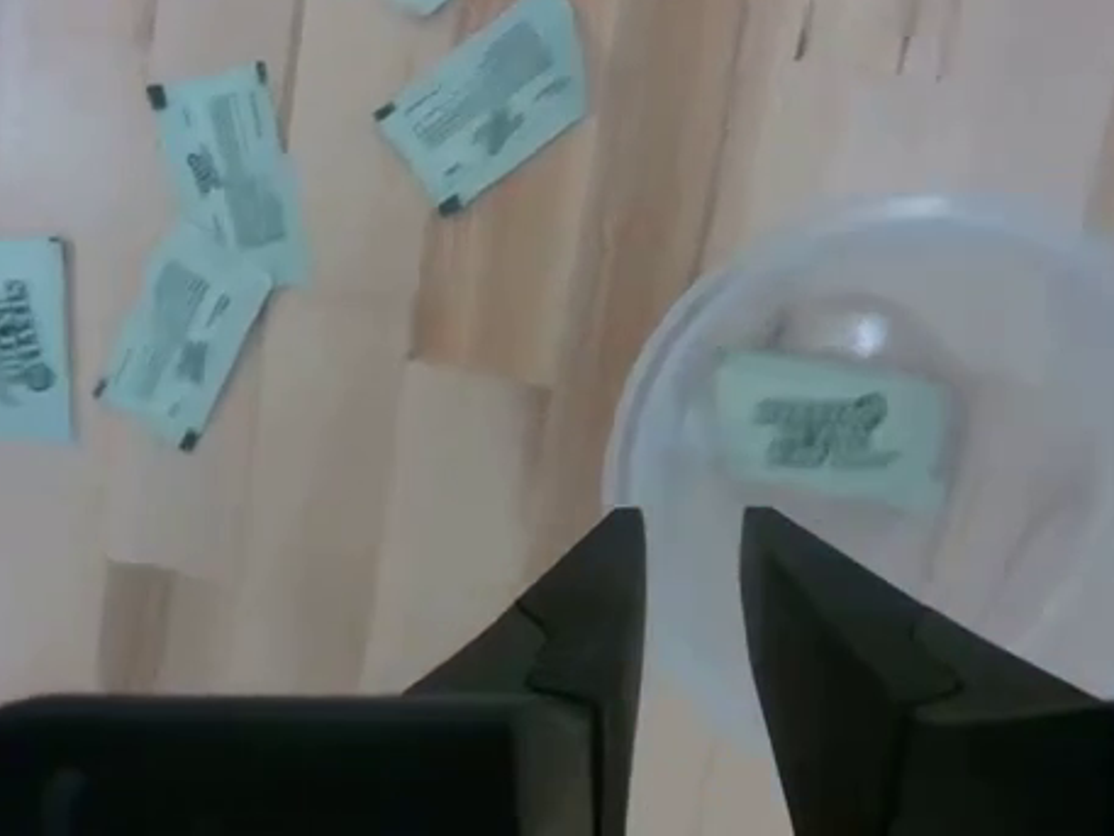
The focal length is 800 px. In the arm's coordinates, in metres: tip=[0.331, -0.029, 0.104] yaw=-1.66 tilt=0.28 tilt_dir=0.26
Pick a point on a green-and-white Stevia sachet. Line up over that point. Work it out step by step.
Green-and-white Stevia sachet: at (10, 266)
Where the gripper would land: (696, 430)
Gap right in the image ≈ -0.208 m
Gap up in the image ≈ 0.047 m
Image right, in the arm's axes = (cos(yaw), sin(yaw)) = (cos(-1.66), sin(-1.66)) = (-0.089, -0.996)
Image up, in the arm's axes = (-sin(yaw), cos(yaw)) = (0.996, -0.089)
Move = gap right * image right + gap up * image up = -0.208 * (-0.089, -0.996) + 0.047 * (0.996, -0.089) = (0.065, 0.203) m
Goal = tip + move = (0.331, -0.029) + (0.065, 0.203) = (0.396, 0.174) m
Length of the move = sqrt(0.065^2 + 0.203^2) = 0.213 m
Lined up to begin with (within 0.02 m)? 0.213 >= 0.02, so no
